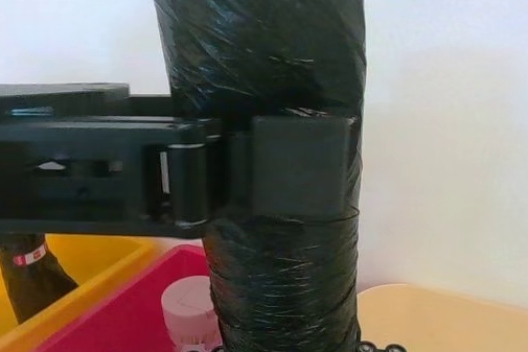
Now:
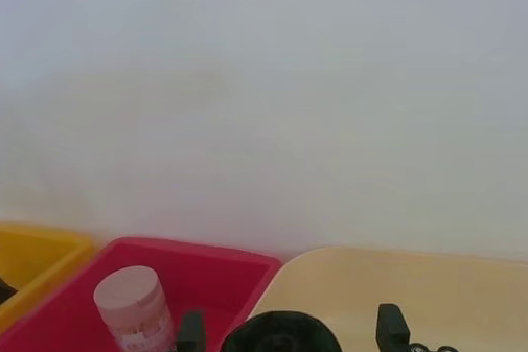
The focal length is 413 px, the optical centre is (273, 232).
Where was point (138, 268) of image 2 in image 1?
[204, 279]
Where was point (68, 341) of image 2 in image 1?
[123, 341]
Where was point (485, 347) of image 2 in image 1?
out of view
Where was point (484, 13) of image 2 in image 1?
out of view
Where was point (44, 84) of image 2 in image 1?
[138, 88]
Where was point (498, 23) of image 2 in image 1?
out of view
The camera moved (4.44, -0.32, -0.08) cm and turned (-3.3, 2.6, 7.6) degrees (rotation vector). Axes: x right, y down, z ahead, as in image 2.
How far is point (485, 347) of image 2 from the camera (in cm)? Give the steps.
In image 1: out of view, so can't triangulate
Estimated depth ≈ 32.2 cm
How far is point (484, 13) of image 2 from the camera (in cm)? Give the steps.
In image 1: out of view, so can't triangulate
Estimated depth ≈ 22.5 cm
